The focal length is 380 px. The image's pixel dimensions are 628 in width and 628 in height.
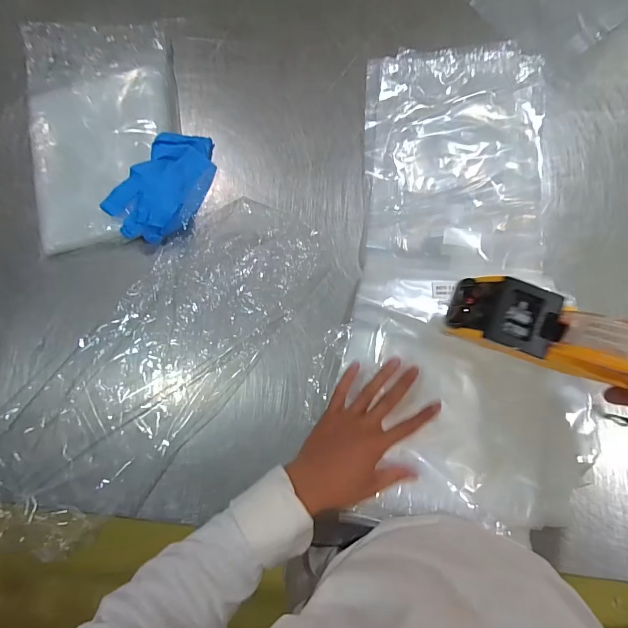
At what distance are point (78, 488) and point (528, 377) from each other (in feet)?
1.894

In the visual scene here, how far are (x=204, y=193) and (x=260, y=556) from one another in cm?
45.2

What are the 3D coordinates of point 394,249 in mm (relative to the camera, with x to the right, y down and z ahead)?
(108, -85, 507)

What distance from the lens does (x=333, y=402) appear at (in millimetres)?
427

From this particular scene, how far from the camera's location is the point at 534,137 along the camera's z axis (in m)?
0.511

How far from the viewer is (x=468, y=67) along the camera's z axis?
52.7 centimetres

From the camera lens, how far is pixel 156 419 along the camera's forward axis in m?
0.511

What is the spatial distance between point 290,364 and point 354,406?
4.84 inches

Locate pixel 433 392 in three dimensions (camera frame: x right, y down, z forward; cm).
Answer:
(13.9, 9.2, 44.2)

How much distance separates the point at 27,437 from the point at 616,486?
75.9cm

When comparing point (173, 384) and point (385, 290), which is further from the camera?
point (173, 384)

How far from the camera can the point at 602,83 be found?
53.1 cm

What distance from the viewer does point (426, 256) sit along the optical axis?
50.0 cm

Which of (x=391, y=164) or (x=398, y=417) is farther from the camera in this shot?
(x=391, y=164)

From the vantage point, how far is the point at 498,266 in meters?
0.483

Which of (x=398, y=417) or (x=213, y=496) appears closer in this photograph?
(x=398, y=417)

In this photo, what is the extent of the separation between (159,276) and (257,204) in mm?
171

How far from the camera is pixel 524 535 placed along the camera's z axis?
0.434m

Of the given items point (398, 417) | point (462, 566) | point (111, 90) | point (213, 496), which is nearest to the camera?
point (462, 566)

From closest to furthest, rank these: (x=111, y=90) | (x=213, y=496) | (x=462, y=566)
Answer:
(x=462, y=566)
(x=213, y=496)
(x=111, y=90)

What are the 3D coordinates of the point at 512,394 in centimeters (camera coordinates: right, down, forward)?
(22.7, 9.2, 43.6)

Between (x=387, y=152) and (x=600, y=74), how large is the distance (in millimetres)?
322

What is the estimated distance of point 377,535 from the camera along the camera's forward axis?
0.407m
